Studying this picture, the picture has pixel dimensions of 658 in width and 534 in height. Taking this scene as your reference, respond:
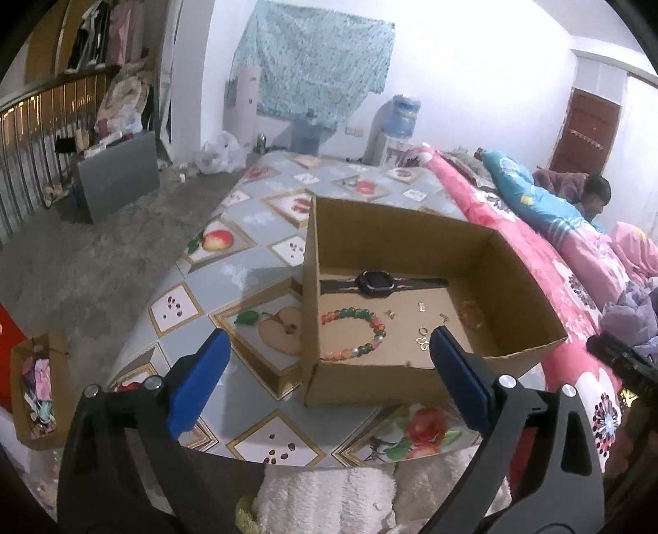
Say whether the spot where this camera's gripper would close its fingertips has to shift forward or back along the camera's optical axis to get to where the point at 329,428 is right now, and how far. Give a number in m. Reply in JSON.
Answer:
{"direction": "forward", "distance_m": 0.079}

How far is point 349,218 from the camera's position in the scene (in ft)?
1.080

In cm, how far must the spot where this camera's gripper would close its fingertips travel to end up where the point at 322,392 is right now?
9.2

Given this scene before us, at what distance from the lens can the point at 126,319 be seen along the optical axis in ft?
2.267

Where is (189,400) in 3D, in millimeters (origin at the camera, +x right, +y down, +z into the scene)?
(-47, 47, 66)

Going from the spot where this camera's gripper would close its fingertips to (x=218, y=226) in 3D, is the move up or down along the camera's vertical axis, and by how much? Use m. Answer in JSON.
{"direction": "up", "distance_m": 0.096}

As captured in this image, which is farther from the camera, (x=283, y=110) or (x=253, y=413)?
(x=283, y=110)

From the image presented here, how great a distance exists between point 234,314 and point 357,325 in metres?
0.153

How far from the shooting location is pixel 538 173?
1.343 m

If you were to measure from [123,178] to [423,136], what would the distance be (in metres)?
2.468

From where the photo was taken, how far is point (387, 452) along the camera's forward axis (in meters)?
0.196

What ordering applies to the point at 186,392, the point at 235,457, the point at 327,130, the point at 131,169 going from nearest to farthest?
the point at 186,392
the point at 235,457
the point at 131,169
the point at 327,130

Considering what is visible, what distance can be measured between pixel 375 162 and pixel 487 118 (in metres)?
1.324

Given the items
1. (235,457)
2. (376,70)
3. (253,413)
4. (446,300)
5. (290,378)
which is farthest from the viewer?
(376,70)

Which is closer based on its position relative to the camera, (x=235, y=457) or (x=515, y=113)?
(x=235, y=457)

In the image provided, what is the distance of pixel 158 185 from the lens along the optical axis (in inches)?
53.11

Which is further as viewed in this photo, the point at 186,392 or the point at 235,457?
the point at 235,457

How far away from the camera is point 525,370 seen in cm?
22.6

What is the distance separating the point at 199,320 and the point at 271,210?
0.267 meters

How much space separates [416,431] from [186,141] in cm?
211.8

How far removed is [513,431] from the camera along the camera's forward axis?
0.138ft

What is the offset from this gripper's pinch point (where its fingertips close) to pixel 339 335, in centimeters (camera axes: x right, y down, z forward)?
(1.1, 5.3, 16.2)

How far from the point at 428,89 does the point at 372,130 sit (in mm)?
690

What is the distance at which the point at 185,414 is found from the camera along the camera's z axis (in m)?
0.061

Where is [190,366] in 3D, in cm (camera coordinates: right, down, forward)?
(-5.0, 3.7, 7.4)

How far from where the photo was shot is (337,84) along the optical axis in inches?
71.12

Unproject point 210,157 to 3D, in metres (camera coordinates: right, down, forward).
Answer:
(-0.859, -0.745, 1.547)
